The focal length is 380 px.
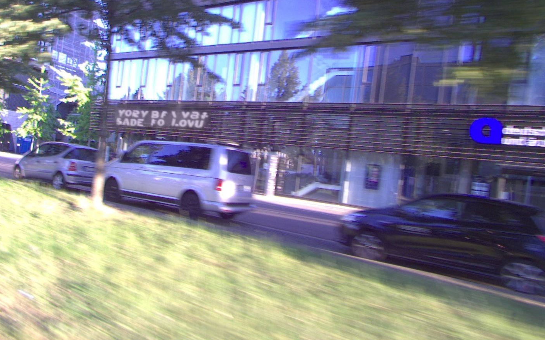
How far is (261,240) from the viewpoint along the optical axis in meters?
7.36

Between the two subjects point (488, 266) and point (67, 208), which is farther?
point (67, 208)

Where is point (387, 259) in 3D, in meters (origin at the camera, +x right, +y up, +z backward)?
(2.39, -1.78, -8.08)

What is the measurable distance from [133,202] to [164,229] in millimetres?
5143

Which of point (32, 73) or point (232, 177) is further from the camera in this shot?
point (32, 73)

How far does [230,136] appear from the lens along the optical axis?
24.1 metres

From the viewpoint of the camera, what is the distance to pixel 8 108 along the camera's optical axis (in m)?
40.9

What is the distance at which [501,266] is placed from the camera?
6.38 metres

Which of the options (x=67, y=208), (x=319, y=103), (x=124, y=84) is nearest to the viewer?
(x=67, y=208)

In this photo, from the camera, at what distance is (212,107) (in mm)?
23587

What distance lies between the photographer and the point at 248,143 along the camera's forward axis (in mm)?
22629

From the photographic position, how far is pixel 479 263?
655 centimetres

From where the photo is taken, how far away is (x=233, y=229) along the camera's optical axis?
8.47m

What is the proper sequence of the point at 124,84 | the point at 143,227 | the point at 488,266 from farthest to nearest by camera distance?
the point at 124,84 > the point at 143,227 > the point at 488,266

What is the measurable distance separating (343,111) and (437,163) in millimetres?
6803

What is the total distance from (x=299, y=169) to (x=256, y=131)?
11.1 ft

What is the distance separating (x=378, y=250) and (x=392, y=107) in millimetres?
12431

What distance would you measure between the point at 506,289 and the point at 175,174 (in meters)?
7.40

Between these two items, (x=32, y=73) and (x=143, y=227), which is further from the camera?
(x=32, y=73)

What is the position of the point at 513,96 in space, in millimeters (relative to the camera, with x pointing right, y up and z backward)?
(3423, 1006, -5662)

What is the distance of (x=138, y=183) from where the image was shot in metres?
10.3

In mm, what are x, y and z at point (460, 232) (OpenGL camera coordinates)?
(3203, -1025, -6715)

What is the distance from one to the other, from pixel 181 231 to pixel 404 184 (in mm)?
13554
